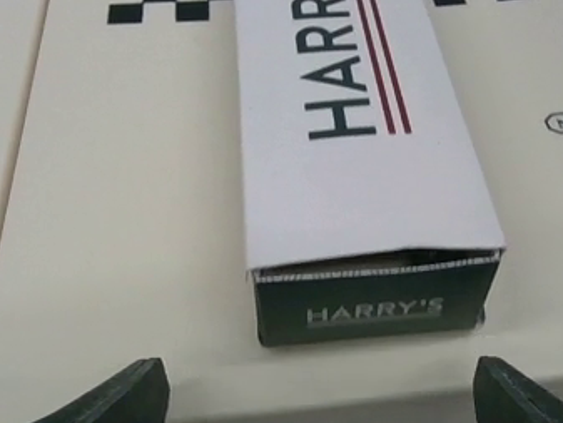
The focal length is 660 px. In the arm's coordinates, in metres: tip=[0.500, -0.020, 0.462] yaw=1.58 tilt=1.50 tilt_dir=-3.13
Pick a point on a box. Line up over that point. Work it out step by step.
Box: pixel (376, 238)
Where the gripper would land: (319, 393)
Offset right in the picture ~ 0.012 m
Offset up in the picture ~ 0.017 m
Picture right, in the arm's axes = (cos(yaw), sin(yaw)) = (cos(1.58), sin(1.58)) = (-0.009, 1.000)
Picture up, in the arm's axes = (-sin(yaw), cos(yaw)) = (-1.000, -0.009)
Move = offset right * picture right + offset up * picture up = 0.012 * (-0.009, 1.000) + 0.017 * (-1.000, -0.009) = (-0.017, 0.012) m
Target = tip + move = (0.500, -0.020) + (-0.017, 0.012) = (0.483, -0.008) m
Length of the move = sqrt((-0.017)**2 + 0.012**2) = 0.021 m
Lined up to begin with (within 0.02 m)? 0.021 >= 0.02, so no
